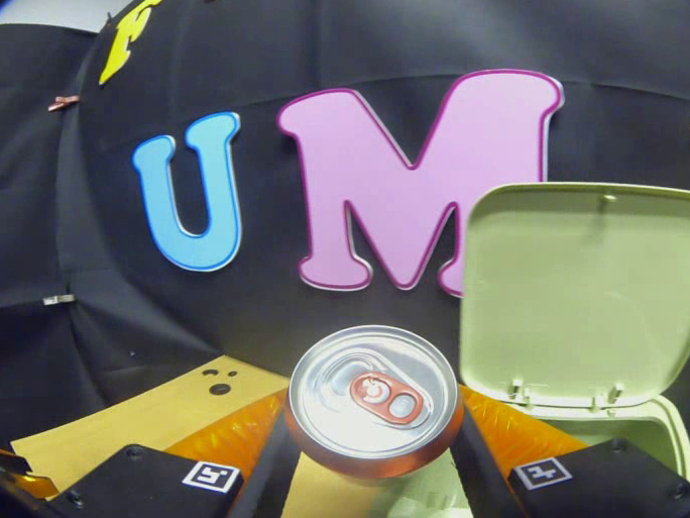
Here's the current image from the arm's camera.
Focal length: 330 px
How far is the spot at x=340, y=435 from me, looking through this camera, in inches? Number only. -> 3.3
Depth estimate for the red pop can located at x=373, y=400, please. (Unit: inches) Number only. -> 3.6
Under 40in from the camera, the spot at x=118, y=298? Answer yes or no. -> yes
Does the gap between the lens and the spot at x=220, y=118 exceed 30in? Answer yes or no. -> no
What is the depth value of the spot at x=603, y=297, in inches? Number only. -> 6.4
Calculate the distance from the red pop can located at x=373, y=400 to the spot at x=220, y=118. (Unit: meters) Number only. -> 0.496
